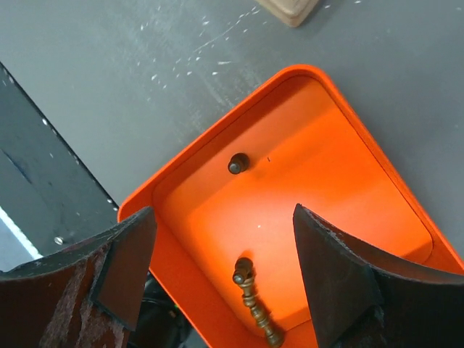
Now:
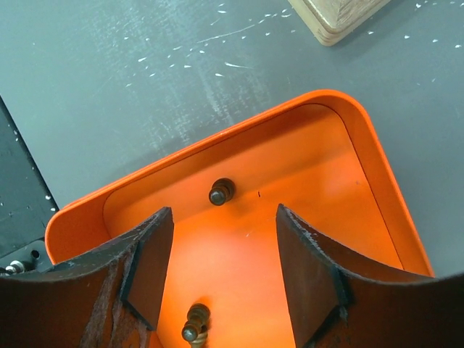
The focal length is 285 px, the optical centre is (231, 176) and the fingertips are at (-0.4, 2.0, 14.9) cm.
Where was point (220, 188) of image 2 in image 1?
[236, 161]
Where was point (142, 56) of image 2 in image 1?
[154, 74]
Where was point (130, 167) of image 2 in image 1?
[165, 162]
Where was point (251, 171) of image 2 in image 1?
[259, 142]
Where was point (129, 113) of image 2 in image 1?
[154, 121]
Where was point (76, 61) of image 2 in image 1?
[107, 91]
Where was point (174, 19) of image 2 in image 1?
[171, 39]
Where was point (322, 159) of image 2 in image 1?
[312, 118]
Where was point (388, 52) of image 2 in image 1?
[346, 18]
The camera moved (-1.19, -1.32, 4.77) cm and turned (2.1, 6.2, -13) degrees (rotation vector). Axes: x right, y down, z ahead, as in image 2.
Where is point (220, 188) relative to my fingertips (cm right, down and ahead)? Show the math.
Same point in image 1: (236, 161)
Lens distortion: small
Corrected for the turn = (236, 161) rotated by (-2.1, -6.2, 13) degrees = (207, 169)
Shift in y = 169 - 188 = -19 px
Pixels from centre = 169 - 176 = -7 px
Depth = (focal length · move down - pixels from centre · move ahead) / shift = (285 · (-1.32) - (-7) · 4.77) / (-19) = (-376.2 - (-33.39)) / (-19) = -342.81 / (-19) = 18.0 cm
Right of the camera = (x - centre x) · depth / focal length = (220 - 231) · 18.0 / 285 = -0.7 cm
Down from the camera = (y - centre y) · depth / focal length = (188 - 176) · 18.0 / 285 = 0.8 cm
Offset = (right, down, depth) - fingertips = (-0.7, 0.8, 18.0) - (-0.4, 2.0, 14.9) = (-0.3, -1.2, 3.1) cm
Is that point where the fingertips would close? no
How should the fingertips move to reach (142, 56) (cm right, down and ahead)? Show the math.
Same point in image 1: (154, 74)
Lens distortion: small
Corrected for the turn = (154, 74) rotated by (-2.1, -6.2, 13) degrees = (146, 64)
Shift in y = 64 - 56 = 8 px, too small to triangulate
Estimated depth ≈ 19.5 cm
Right of the camera = (x - centre x) · depth / focal length = (142 - 231) · 19.5 / 285 = -6.1 cm
Down from the camera = (y - centre y) · depth / focal length = (56 - 176) · 19.5 / 285 = -8.2 cm
Offset = (right, down, depth) - fingertips = (-6.1, -8.2, 19.5) - (-0.4, 2.0, 14.9) = (-5.7, -10.2, 4.6) cm
Is that point where the fingertips would close? no
